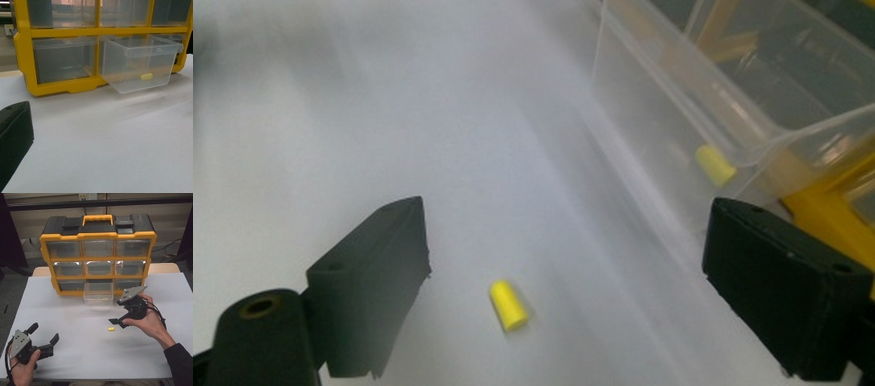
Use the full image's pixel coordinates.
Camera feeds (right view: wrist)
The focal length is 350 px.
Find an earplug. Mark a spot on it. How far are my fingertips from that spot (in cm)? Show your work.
Where the fingertips would meet: at (560, 219), depth ≈ 11.2 cm
Earplug: at (510, 304), depth ≈ 17.2 cm
Forward = object depth − fingertip depth = 17.2 − 11.2 = 6.0 cm
Right of the fingertips ≈ -2.0 cm
Down from the fingertips ≈ 4.7 cm
Straight-line distance = √(forward² + right² + down²) = √(6.0² + (-2.0)² + 4.7²) = 7.9 cm
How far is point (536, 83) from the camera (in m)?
0.267
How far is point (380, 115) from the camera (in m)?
0.248
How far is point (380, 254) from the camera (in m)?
0.071
